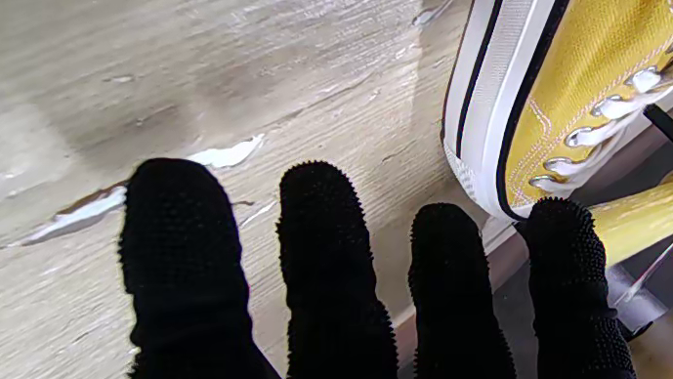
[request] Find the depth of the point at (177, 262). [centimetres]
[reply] 8 cm
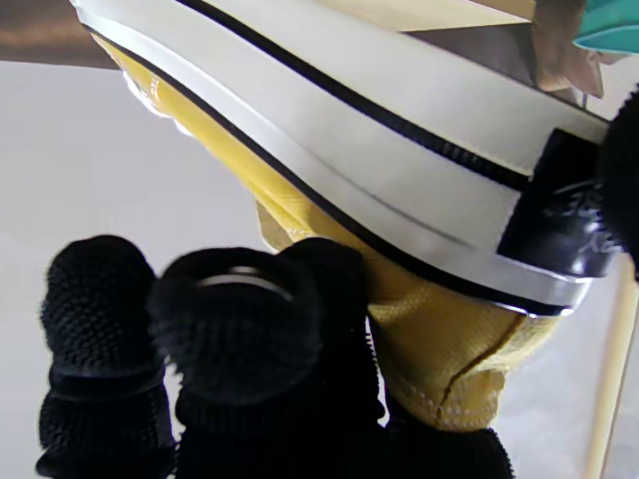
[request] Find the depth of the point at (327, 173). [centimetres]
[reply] 11 cm
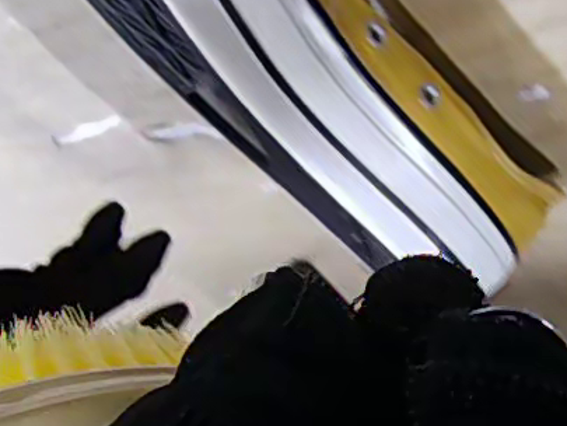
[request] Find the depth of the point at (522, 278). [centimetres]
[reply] 36 cm
